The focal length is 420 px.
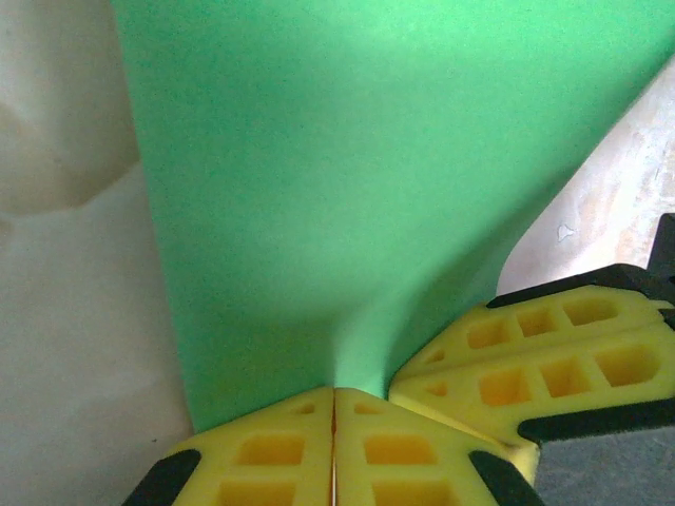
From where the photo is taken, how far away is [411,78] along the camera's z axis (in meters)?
0.08

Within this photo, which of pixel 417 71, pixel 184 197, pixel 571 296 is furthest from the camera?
pixel 571 296

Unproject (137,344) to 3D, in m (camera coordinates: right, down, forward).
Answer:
(-0.029, 0.013, 0.061)

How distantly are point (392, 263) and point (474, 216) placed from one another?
3.2cm

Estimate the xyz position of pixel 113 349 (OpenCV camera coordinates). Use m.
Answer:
(-0.031, 0.013, 0.059)

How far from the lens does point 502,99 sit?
10.3cm

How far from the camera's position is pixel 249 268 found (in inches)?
2.78

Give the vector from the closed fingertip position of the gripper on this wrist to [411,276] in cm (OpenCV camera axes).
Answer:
(1.9, -2.9, 0.8)

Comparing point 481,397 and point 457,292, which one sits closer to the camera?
point 481,397

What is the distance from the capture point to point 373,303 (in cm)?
9.5

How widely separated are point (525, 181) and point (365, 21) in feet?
0.25

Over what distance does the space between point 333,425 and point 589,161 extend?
144 millimetres

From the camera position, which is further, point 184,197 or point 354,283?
point 354,283

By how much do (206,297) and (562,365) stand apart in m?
0.07

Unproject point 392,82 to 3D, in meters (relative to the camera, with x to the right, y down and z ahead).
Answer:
(0.012, -0.033, 0.079)

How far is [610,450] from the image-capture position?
7.0 centimetres

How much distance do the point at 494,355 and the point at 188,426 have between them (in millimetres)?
69

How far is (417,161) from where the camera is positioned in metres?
0.09

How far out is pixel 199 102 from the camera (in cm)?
5.7

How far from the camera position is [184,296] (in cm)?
6.4

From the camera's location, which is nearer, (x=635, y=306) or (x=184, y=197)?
(x=184, y=197)

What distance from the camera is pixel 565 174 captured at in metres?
0.14

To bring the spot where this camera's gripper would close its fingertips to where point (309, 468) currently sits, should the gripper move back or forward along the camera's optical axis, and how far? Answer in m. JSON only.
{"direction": "back", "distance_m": 0.034}

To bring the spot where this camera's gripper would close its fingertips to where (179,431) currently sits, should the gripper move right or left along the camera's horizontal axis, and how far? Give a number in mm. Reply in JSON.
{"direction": "left", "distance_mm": 27}

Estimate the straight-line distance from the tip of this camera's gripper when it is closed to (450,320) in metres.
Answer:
0.04

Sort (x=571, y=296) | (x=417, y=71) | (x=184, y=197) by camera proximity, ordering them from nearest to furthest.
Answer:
(x=184, y=197) < (x=417, y=71) < (x=571, y=296)
